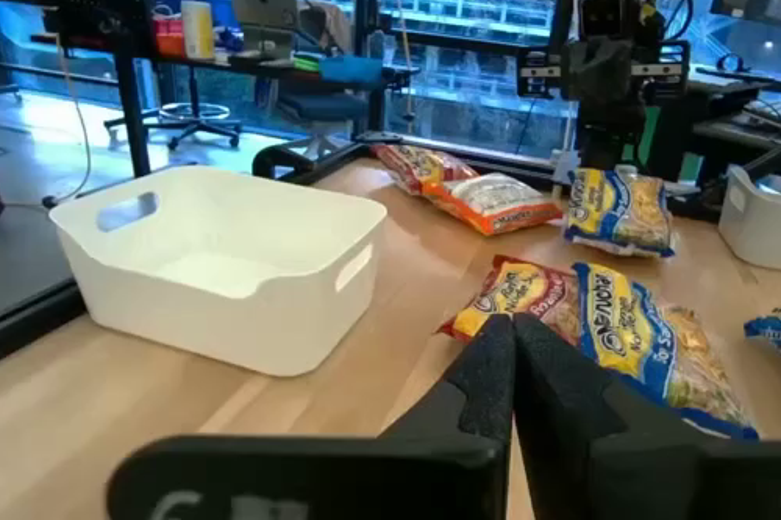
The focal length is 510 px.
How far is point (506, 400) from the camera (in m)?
0.068
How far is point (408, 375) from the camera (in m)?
0.345
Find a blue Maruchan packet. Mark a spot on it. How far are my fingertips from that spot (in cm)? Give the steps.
Where the fingertips would meet: at (507, 332), depth ≈ 11.0 cm
Blue Maruchan packet: at (617, 206), depth ≈ 54.6 cm
Forward = object depth - fingertip depth = 54.6 - 11.0 = 43.6 cm
Right of the fingertips ≈ 15.9 cm
Down from the fingertips ≈ -5.9 cm
Distance = sqrt(forward^2 + right^2 + down^2) = sqrt(43.6^2 + 15.9^2 + (-5.9)^2) = 46.8 cm
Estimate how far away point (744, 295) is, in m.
0.512
